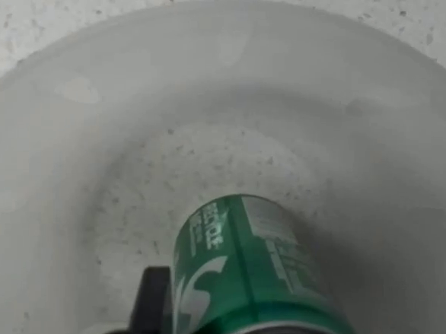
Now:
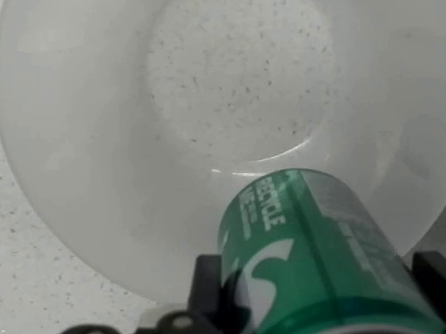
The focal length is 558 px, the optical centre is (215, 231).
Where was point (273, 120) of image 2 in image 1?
hidden
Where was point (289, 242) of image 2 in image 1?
moved
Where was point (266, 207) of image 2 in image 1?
moved
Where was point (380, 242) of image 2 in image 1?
moved
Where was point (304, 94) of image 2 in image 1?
hidden
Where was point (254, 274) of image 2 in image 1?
moved
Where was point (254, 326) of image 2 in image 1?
moved
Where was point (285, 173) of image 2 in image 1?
moved
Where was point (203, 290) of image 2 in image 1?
on the gripper
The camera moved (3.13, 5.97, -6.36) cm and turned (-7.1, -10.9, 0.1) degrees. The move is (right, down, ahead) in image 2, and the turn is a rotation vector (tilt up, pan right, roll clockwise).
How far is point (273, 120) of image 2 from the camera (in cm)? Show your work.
In image 1: hidden, so can't triangulate
Depth ≈ 31.8 cm
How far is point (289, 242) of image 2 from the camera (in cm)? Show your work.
In image 1: it moved, so can't triangulate
Depth ≈ 14.7 cm
